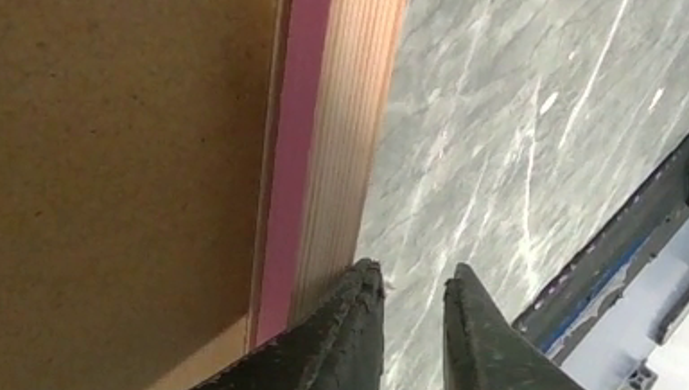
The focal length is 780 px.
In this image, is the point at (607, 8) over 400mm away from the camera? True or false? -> false
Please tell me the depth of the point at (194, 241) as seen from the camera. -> about 137mm
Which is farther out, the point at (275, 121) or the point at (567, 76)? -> the point at (567, 76)
